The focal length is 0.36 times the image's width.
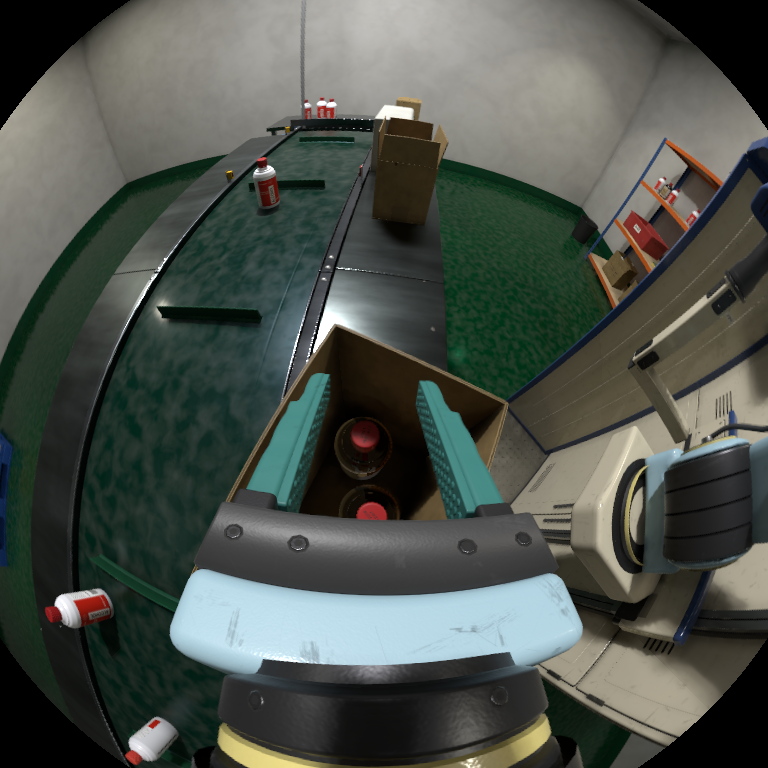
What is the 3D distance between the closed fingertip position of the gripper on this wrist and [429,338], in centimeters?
41.5

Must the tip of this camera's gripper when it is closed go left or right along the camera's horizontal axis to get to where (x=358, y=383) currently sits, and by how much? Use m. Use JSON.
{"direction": "left", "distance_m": 0.022}

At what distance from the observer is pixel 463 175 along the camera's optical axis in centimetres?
250.2

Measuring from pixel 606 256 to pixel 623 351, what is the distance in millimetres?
2820

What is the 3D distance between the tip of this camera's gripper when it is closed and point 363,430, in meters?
0.13

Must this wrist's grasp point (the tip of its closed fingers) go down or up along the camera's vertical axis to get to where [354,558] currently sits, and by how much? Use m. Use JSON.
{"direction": "down", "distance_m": 0.032}

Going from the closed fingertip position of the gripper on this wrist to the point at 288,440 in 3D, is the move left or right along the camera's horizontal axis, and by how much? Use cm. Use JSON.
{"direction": "left", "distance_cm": 3.0}

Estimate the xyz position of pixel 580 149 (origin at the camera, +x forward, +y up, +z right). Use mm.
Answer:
(1782, 2701, 2264)

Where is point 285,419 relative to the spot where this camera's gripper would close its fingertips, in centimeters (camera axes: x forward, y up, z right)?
(-5.7, -1.1, -3.5)

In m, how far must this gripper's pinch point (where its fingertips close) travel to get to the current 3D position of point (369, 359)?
0.08

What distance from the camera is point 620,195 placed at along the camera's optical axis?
1.76 m

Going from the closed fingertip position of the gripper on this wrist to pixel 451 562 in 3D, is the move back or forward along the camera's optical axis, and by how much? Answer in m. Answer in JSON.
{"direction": "back", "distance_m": 0.119}

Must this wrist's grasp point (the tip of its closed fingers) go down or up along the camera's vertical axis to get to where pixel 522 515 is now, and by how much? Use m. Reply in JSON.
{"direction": "down", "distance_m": 0.031}

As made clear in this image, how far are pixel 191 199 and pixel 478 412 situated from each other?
127.0cm

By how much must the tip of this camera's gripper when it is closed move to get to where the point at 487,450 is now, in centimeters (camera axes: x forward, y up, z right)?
(3.3, -4.8, 8.7)

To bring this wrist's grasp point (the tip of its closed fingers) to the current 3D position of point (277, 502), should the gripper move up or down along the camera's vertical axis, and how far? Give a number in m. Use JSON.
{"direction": "down", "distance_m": 0.031}

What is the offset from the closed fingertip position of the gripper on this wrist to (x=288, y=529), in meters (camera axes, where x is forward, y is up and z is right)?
(-0.115, -0.029, -0.015)

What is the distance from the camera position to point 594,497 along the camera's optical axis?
0.738 ft

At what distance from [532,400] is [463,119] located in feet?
9.87

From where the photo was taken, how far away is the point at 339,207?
74.9cm
